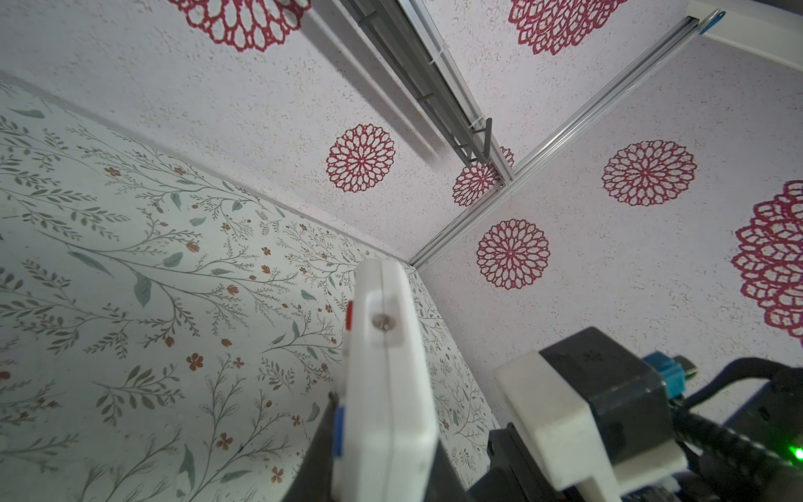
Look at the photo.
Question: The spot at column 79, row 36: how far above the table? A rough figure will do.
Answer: 73 mm

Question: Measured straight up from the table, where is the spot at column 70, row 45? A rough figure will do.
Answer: 57 mm

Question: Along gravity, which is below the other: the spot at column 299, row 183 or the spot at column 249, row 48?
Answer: the spot at column 299, row 183

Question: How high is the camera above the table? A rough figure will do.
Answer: 305 mm

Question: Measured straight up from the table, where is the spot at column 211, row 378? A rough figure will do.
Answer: 0 mm

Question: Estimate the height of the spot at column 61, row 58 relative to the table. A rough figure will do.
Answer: 36 mm

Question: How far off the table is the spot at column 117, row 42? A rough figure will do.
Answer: 92 mm

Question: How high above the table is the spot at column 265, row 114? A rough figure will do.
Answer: 123 mm

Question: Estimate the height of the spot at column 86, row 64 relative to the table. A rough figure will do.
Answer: 44 mm

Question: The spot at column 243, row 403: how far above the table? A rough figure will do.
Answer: 0 mm

